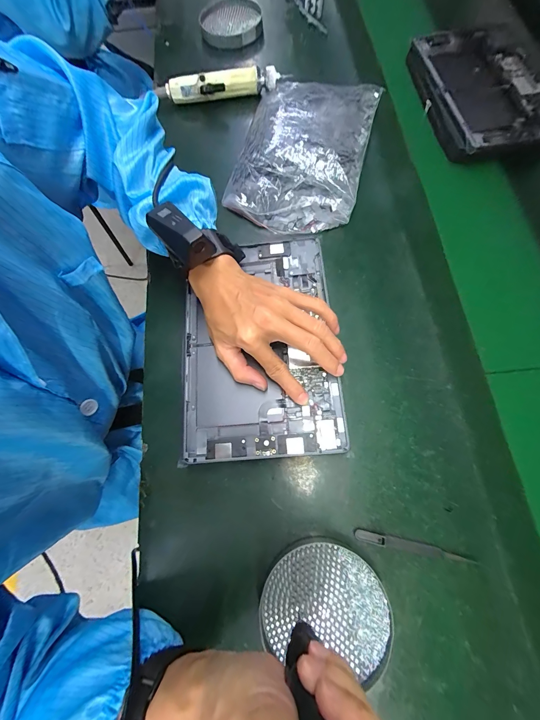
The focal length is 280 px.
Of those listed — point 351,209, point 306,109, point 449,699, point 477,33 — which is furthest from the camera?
point 477,33

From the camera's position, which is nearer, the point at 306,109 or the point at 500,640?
the point at 500,640

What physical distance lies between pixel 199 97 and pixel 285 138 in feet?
0.594

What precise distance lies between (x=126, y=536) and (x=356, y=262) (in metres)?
1.165

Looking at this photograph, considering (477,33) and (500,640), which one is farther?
(477,33)

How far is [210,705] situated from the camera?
157 millimetres

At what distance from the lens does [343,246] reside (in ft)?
1.267

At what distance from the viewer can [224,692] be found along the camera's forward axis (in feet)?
0.502

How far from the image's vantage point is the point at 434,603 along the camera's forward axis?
26.3 cm

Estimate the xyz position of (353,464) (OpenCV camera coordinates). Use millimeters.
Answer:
(89, 111, 302)

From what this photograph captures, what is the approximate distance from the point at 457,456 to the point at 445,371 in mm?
93

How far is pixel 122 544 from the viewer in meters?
0.999

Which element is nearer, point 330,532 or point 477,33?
point 330,532

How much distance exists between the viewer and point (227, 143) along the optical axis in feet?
1.549

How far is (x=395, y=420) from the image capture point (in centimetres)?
31.5

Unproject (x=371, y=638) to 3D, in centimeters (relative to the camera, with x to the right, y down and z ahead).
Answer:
(8.8, 24.2, 24.6)

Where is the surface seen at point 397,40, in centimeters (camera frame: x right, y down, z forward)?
(22.4, -56.2, 49.8)

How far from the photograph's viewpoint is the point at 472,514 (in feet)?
0.920

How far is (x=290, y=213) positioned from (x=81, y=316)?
0.969 ft

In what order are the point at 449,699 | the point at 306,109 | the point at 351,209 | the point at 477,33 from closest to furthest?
the point at 449,699
the point at 351,209
the point at 306,109
the point at 477,33

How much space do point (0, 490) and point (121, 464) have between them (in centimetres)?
21.8

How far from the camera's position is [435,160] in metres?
0.451

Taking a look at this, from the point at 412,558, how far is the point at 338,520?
76 millimetres
